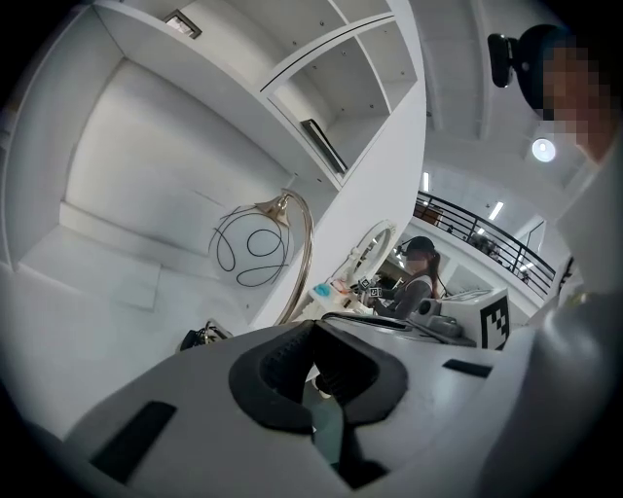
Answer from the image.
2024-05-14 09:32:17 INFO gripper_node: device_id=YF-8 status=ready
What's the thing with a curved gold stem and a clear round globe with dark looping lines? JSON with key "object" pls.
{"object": "lamp"}
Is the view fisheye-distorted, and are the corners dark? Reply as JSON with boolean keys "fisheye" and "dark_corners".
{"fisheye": true, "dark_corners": true}
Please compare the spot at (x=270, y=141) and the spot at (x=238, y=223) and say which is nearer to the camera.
spot at (x=238, y=223)
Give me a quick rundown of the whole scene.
It's a wide fisheye view from a gripper in a bright indoor space, with white shelving on the left and a globe lamp in front of it. A person in a dark cap is near a cluttered white surface in the middle, and another person is partly visible close up on the right. There's a dark railing in the background on the right.
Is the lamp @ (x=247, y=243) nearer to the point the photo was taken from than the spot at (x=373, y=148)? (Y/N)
Y
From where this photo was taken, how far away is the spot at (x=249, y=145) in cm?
39.3
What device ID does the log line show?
The device ID in the log is YF-8.
